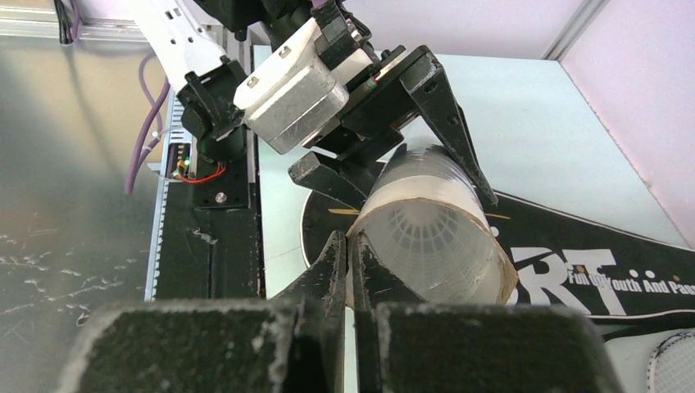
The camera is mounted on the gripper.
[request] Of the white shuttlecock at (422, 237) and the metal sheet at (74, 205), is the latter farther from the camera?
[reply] Yes.
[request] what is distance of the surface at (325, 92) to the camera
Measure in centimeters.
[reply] 14.2 cm.
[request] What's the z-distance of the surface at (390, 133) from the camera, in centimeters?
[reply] It's roughly 24.2 cm from the lens.
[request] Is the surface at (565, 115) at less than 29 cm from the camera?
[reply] No.
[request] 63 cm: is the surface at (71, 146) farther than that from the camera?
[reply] No.
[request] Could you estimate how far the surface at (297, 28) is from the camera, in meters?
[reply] Close to 0.230 m.
